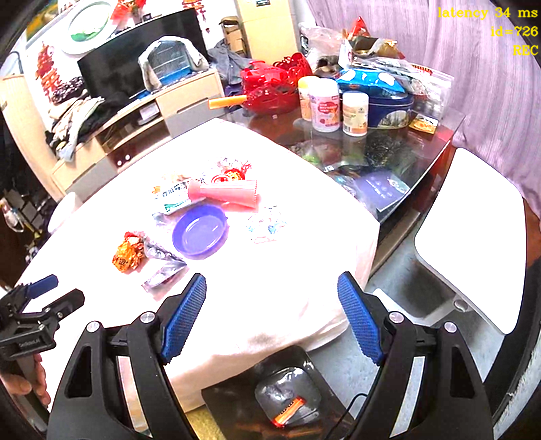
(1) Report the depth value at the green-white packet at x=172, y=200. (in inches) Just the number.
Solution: 10.6
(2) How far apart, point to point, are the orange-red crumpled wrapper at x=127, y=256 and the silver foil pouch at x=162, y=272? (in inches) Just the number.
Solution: 2.5
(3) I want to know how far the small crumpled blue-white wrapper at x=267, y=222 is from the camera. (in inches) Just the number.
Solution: 9.6
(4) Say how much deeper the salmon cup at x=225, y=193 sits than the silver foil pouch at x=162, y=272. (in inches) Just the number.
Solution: 1.6
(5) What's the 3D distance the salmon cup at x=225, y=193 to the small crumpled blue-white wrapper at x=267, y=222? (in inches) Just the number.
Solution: 2.5
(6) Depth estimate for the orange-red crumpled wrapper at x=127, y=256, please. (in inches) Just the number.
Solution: 8.8
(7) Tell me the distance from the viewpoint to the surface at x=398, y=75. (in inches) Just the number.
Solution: 11.2
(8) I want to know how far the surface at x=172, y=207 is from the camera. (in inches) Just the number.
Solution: 10.3
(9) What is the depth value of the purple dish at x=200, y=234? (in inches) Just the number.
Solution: 10.2
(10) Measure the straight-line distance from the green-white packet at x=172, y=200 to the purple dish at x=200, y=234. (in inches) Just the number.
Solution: 2.6
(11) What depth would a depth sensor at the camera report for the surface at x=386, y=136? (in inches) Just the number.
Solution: 13.8
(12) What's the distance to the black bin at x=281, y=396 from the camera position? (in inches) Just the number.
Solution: 9.2
